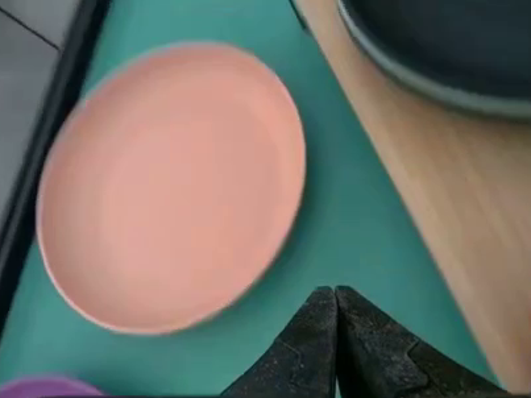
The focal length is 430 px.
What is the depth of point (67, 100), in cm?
33.8
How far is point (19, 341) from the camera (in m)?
0.296
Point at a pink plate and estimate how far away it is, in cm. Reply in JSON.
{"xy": [174, 174], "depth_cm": 29.3}
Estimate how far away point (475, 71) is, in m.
0.166
